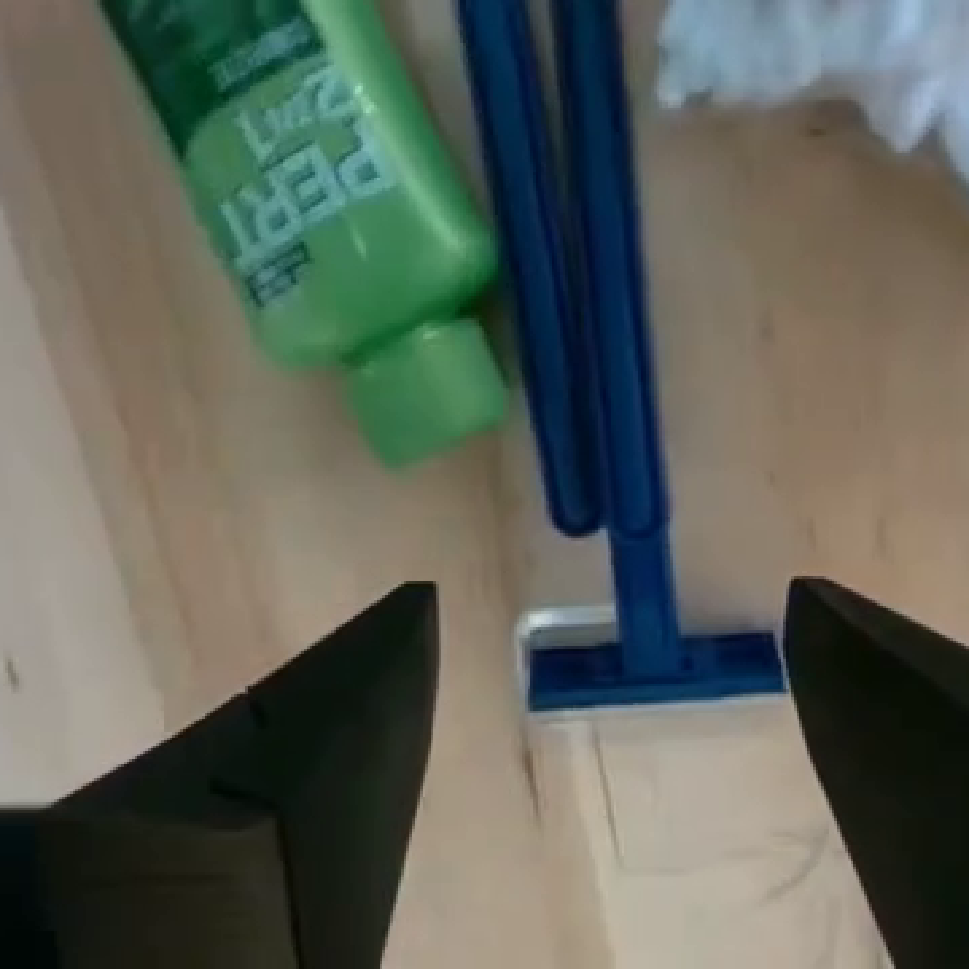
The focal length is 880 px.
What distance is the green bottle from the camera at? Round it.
12 centimeters.
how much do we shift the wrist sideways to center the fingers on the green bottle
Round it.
Left 4 centimeters.
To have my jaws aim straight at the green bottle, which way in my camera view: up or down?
Up.
